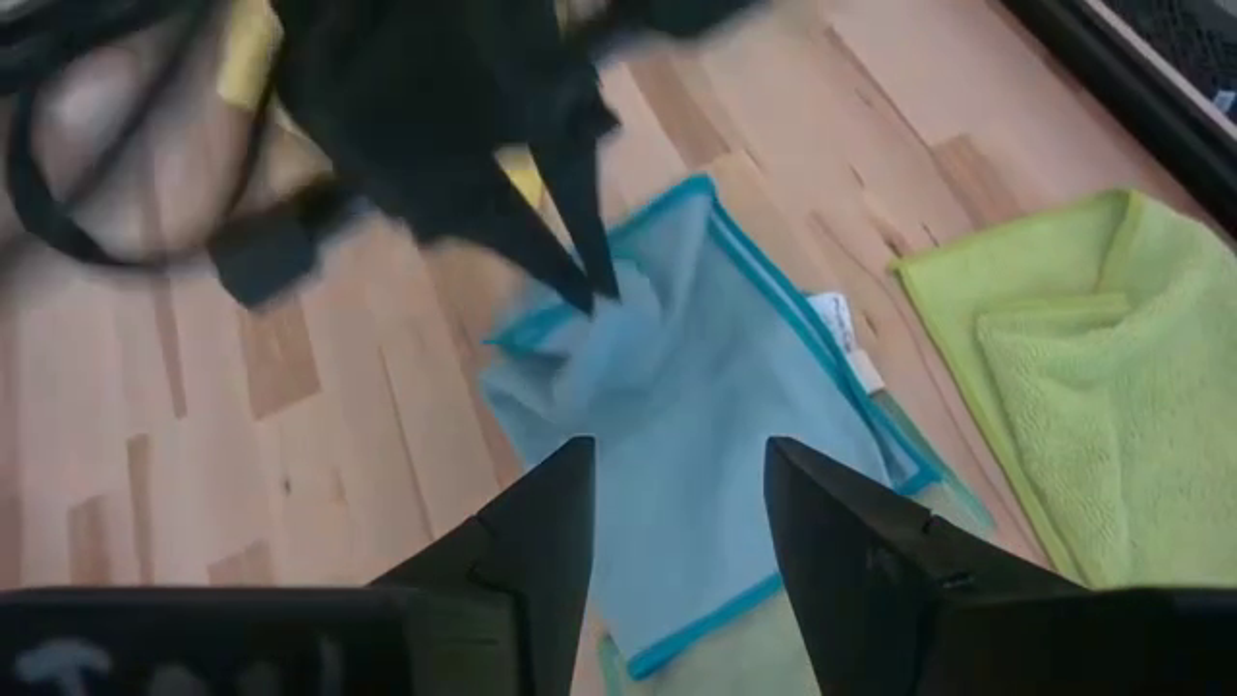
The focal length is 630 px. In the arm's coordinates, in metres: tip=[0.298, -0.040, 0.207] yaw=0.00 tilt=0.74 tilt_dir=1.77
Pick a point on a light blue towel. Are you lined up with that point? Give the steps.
Light blue towel: pixel (702, 368)
Going straight down, the gripper lands at: (716, 546)
Offset right in the image ≈ -0.003 m
Offset up in the image ≈ 0.093 m
Image right, in the arm's axes = (cos(yaw), sin(yaw)) = (cos(0.00), sin(0.00)) = (1.000, 0.000)
Image up, in the arm's axes = (-sin(yaw), cos(yaw)) = (0.000, 1.000)
Move = offset right × image right + offset up × image up = -0.003 × (1.000, 0.000) + 0.093 × (0.000, 1.000) = (-0.003, 0.093) m
Target = tip + move = (0.298, -0.040) + (-0.003, 0.093) = (0.295, 0.053) m
Distance to move = √((-0.003)² + 0.093²) = 0.093 m
Lined up (within 0.02 m)? 0.093 ≥ 0.02, so no
